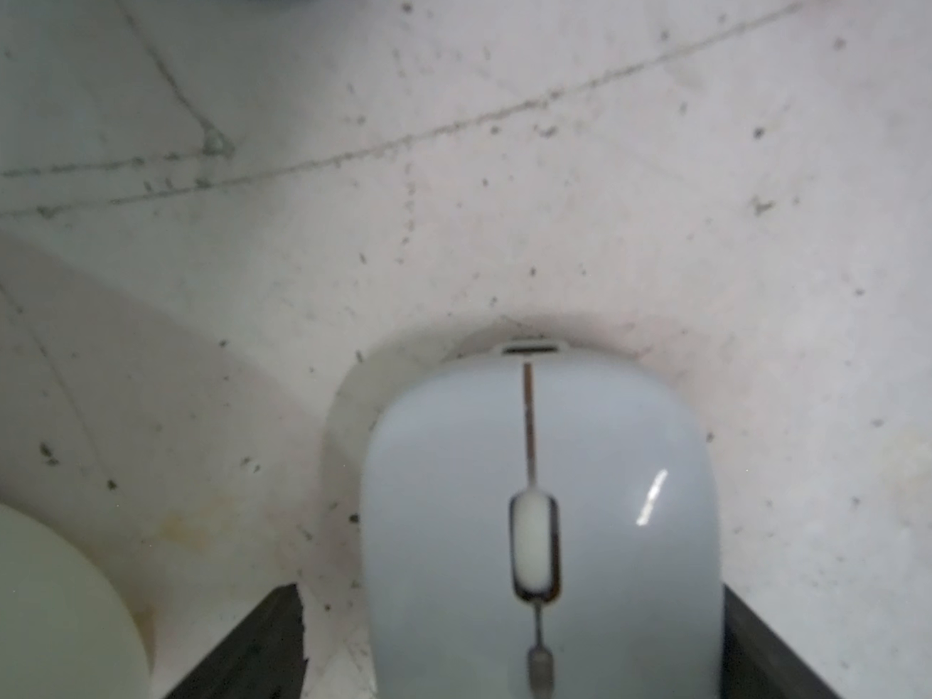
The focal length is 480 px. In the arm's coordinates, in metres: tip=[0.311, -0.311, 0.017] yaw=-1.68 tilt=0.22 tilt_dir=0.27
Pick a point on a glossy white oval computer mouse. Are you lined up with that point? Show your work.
Glossy white oval computer mouse: at (547, 600)
Going straight down, the gripper lands at: (497, 613)
Error right in the image ≈ 0.009 m
Error up in the image ≈ 0.021 m
Image right, in the arm's axes = (cos(yaw), sin(yaw)) = (cos(-1.68), sin(-1.68)) = (-0.109, -0.994)
Image up, in the arm's axes = (-sin(yaw), cos(yaw)) = (0.994, -0.109)
Move = error right × image right + error up × image up = 0.009 × (-0.109, -0.994) + 0.021 × (0.994, -0.109) = (0.020, -0.011) m
Target = tip + move = (0.311, -0.311) + (0.020, -0.011) = (0.331, -0.322) m
Length of the move = √(0.020² + (-0.011)²) = 0.023 m
Lined up (within 0.02 m)? 0.023 ≥ 0.02, so no
